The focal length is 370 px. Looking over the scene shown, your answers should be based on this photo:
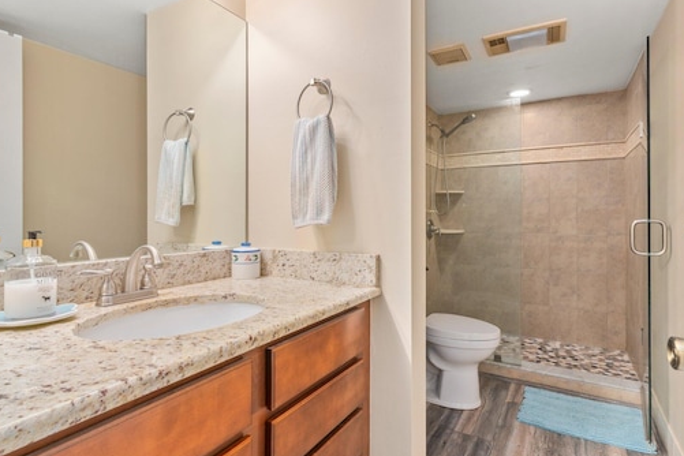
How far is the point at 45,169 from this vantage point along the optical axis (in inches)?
42.3

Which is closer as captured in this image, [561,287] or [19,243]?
[19,243]

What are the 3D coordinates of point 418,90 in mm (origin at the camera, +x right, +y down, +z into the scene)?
(267, -478, 1253)

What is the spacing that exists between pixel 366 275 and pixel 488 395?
1.67 m

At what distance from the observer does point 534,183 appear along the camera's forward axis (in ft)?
10.6

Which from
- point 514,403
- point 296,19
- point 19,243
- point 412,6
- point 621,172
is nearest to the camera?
point 19,243

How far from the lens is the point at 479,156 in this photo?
116 inches

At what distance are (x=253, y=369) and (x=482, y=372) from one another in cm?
239

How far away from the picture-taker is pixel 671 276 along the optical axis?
1692 mm

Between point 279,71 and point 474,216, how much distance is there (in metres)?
2.06

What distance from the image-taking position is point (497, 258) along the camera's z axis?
2.94 m

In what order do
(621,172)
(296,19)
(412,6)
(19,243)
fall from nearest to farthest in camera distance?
(19,243)
(412,6)
(296,19)
(621,172)

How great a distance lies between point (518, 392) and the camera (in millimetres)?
2437

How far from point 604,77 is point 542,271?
1.62 m

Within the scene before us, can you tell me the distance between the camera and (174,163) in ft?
4.74

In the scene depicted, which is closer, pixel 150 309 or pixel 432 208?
pixel 150 309

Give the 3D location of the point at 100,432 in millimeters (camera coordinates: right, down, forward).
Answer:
(-353, 297, 571)

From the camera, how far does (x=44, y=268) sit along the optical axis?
3.41 ft

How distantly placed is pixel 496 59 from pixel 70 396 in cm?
265

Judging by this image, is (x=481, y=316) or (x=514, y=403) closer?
(x=514, y=403)

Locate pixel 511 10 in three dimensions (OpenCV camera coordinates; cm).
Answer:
(86, -111, 181)

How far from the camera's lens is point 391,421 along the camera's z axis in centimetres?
130

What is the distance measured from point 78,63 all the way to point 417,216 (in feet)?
3.85
